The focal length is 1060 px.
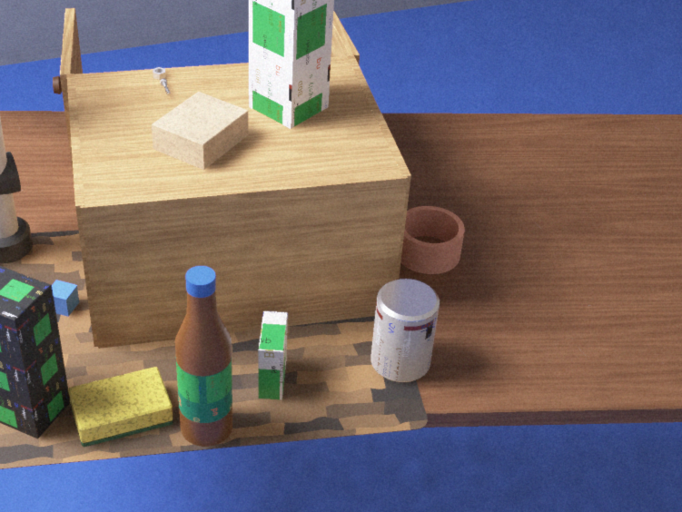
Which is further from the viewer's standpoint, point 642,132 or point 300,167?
point 642,132

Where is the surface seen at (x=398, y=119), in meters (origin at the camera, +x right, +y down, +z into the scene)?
(0.095, -0.226, 1.759)

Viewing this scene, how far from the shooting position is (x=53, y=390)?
119.5cm

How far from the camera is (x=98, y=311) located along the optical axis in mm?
1275

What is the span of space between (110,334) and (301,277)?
0.244 metres

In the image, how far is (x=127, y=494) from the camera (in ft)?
7.501

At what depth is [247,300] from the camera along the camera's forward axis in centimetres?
131.9

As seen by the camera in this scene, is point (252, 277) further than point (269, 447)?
No

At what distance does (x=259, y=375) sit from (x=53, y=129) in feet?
2.181

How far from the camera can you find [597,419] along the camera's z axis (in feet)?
4.250

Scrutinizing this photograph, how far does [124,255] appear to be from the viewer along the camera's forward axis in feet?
4.035

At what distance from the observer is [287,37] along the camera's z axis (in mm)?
1244

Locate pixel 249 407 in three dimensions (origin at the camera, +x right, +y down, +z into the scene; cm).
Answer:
(-10.8, 17.9, 125.3)

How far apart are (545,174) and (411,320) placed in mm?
532

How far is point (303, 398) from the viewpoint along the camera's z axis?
126.7 centimetres

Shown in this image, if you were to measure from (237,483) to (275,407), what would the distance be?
1.127 metres

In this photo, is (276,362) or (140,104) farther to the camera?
(140,104)
